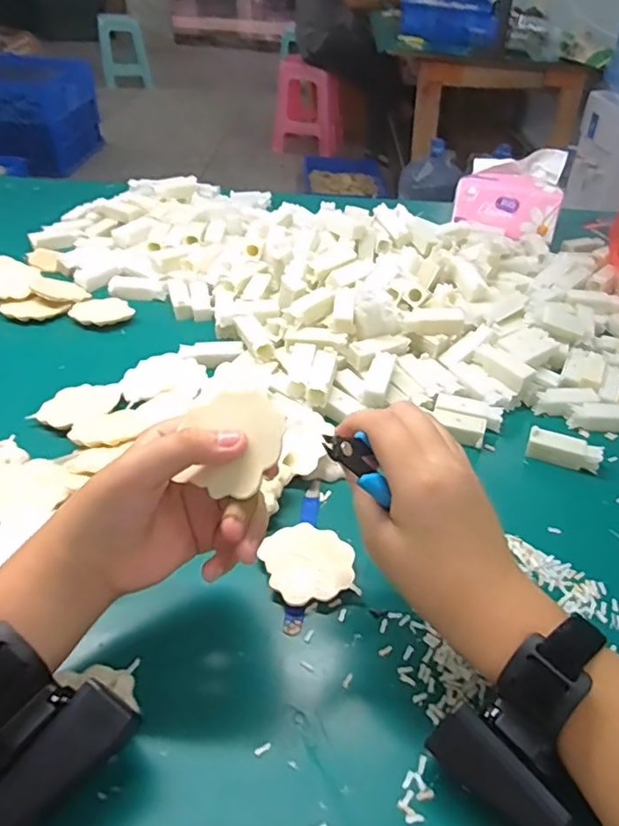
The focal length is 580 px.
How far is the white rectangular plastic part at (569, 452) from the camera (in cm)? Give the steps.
Edge pixels: (527, 440), (602, 462)
Actual size ≈ 6.6 cm
Size in the image = √((602 - 527)² + (462 - 440)²) = 78 px
Distance from the camera = focal length · actual size / size in the image = 580 · 6.6 / 78 = 49.1 cm
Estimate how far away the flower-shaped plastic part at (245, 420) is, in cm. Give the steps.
Edge pixels: (179, 428), (285, 428)
Actual size ≈ 5.6 cm
Size in the image = 285 - 179 = 106 px
Distance from the camera = focal length · actual size / size in the image = 580 · 5.6 / 106 = 30.6 cm
